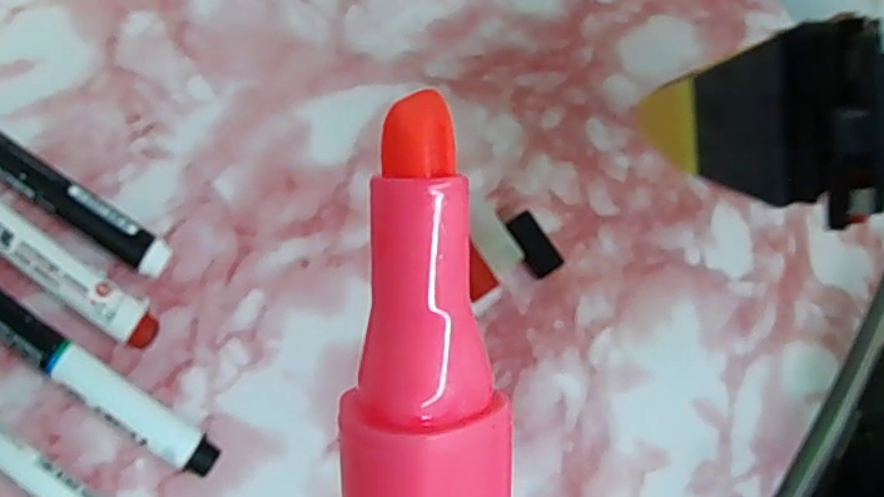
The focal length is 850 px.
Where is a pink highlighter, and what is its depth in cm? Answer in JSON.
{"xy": [425, 413], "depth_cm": 6.7}
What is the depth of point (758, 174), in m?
0.280
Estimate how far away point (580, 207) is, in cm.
41.9
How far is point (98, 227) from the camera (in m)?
0.290
